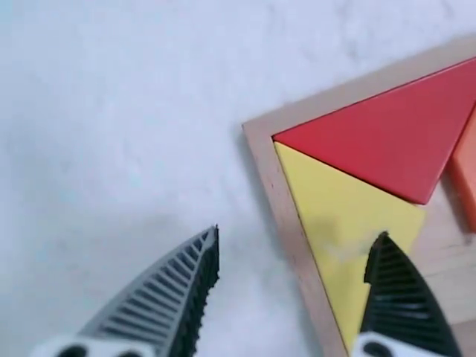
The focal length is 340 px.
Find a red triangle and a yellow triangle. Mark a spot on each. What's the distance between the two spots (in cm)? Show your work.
Red triangle: pixel (379, 142), depth ≈ 13.5 cm
Yellow triangle: pixel (349, 216), depth ≈ 13.7 cm
Offset in the image plane ≈ 3.2 cm
Depth offset = 13.7 − 13.5 = 0.2 cm
Straight-line distance = √(offset in the image plane² + depth offset²) = √(3.2² + 0.2²) = 3.2 cm
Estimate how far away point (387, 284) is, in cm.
9.1
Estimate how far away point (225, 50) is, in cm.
15.3
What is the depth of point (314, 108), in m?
0.139
